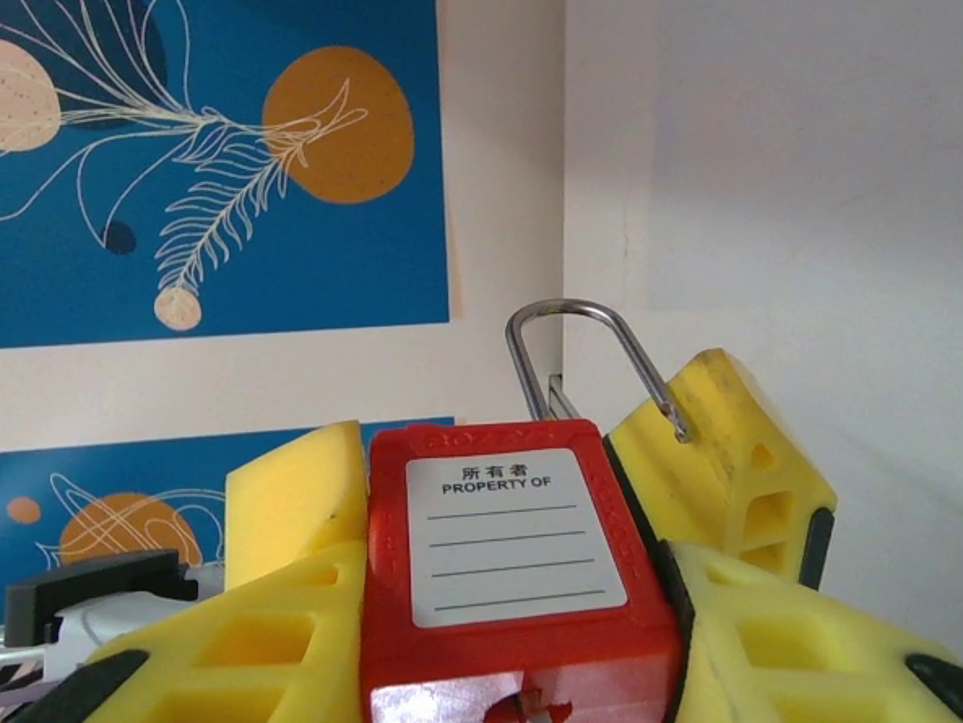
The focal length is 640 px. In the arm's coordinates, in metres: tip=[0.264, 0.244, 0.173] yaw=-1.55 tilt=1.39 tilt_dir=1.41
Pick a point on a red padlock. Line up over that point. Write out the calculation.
Red padlock: at (518, 533)
Spot straight below the gripper: right of the image
Error right in the image: about 0.006 m (as if seen from straight overhead; perspective puts the point's pixel left of the landing spot)
Error up in the image: about 0.012 m
Image right, in the arm's axes = (cos(yaw), sin(yaw)) = (cos(-1.55), sin(-1.55)) = (0.021, -1.000)
Image up, in the arm's axes = (-sin(yaw), cos(yaw)) = (1.000, 0.021)
Move = error right * image right + error up * image up = 0.006 * (0.021, -1.000) + 0.012 * (1.000, 0.021) = (0.012, -0.006) m
New position = tip + move = (0.264, 0.244) + (0.012, -0.006) = (0.276, 0.238) m
Distance to move = sqrt(0.012^2 + (-0.006)^2) = 0.013 m
Lined up before moving (within 0.02 m)? 0.013 < 0.02, so yes
